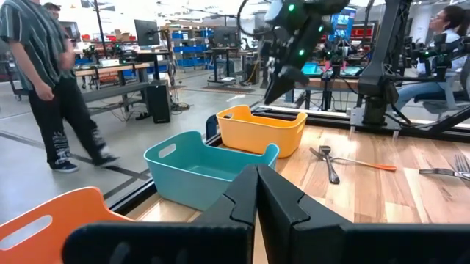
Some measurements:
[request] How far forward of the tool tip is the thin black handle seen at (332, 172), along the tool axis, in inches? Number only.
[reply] 12.3
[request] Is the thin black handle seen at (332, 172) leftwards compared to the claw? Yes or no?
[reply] no
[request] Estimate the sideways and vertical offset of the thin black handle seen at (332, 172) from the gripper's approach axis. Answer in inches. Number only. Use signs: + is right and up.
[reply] (6.9, -6.8)
